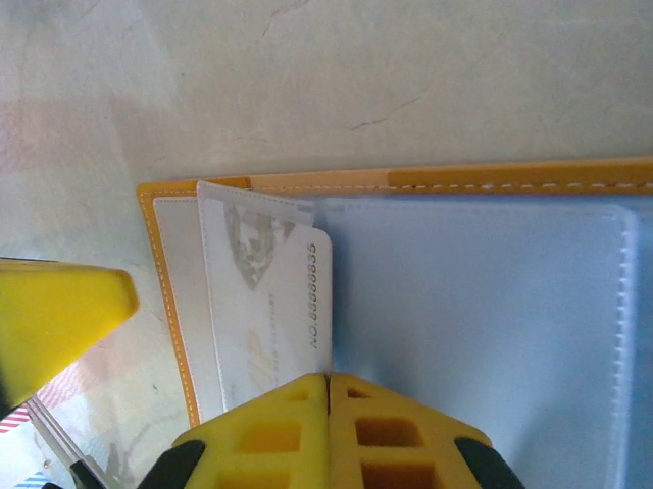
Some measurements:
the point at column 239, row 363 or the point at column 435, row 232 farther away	The point at column 239, row 363
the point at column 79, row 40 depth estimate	0.151 meters
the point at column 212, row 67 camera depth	0.107 meters
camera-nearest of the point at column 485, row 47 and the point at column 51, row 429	The point at column 485, row 47
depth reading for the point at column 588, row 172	0.059 meters
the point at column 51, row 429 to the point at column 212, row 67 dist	0.534 meters
